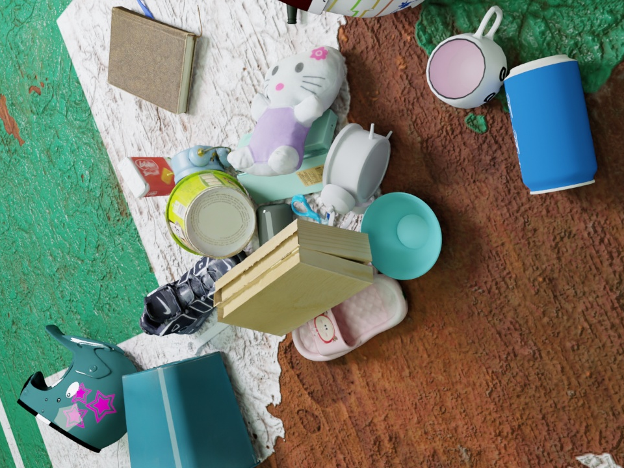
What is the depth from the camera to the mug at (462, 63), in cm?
72.6
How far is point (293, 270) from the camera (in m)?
0.84
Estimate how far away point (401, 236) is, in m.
0.81
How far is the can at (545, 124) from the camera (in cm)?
68.6
